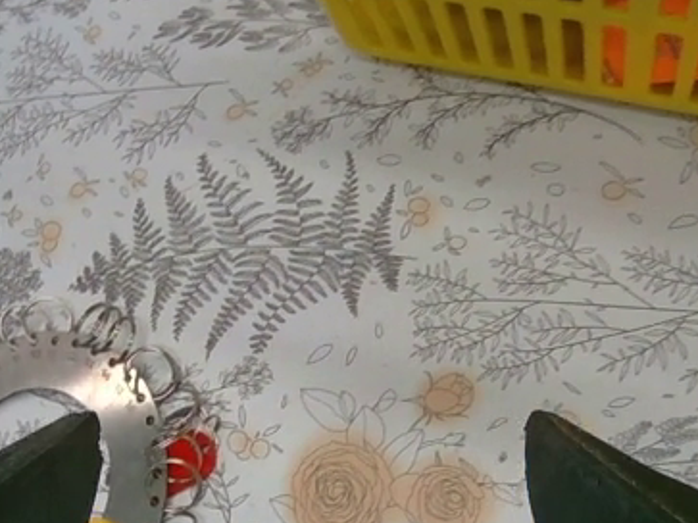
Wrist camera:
Q: How far back from the lens is the point at <168, 431>?
A: In camera coordinates, the point at <168, 431> has a depth of 12.0 inches.
Q: How far is the point at <360, 222> from me, looking through this camera?
A: From the viewpoint of this photo, the point at <360, 222> is 13.0 inches away.
Q: Give the depth of the point at <489, 395> relative to the camera.
A: Seen from the camera, the point at <489, 395> lies at a depth of 11.4 inches.
